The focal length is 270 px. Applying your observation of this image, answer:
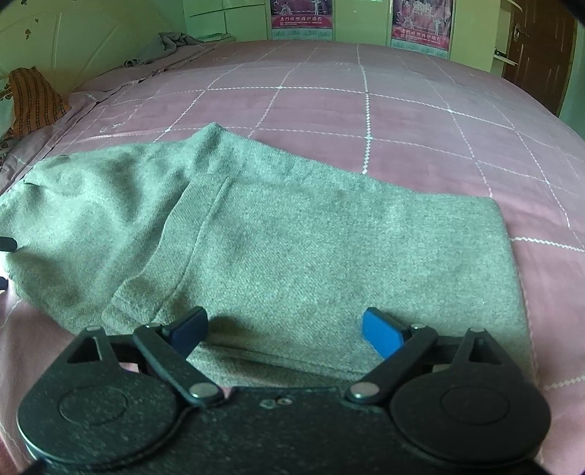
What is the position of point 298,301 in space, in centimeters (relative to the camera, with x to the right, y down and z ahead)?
(0.6, 2.9, 15.5)

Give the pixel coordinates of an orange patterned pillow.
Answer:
(33, 98)

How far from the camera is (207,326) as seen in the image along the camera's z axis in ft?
0.422

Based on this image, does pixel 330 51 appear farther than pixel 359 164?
Yes

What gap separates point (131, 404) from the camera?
0.046 metres

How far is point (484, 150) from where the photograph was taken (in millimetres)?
291

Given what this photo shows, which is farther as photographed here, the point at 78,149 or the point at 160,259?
the point at 78,149

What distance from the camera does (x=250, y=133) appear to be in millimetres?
320

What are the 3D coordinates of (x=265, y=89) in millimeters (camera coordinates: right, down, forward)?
(-41, -292, 431)

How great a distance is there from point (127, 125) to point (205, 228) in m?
0.395

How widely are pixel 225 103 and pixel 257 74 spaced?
0.174 m

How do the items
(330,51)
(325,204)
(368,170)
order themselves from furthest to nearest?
(330,51) → (368,170) → (325,204)

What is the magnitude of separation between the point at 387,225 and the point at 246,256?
100mm

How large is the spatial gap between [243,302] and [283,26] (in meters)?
1.918

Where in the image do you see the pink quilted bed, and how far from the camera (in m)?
(365, 109), 0.358 m

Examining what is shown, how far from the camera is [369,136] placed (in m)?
0.304

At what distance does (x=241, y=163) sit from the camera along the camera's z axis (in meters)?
0.256

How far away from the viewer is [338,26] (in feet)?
4.237

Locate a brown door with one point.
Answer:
[538,50]

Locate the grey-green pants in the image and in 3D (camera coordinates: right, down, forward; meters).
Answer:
[300, 238], at (0.008, -0.009, 0.184)

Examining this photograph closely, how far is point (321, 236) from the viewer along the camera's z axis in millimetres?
183
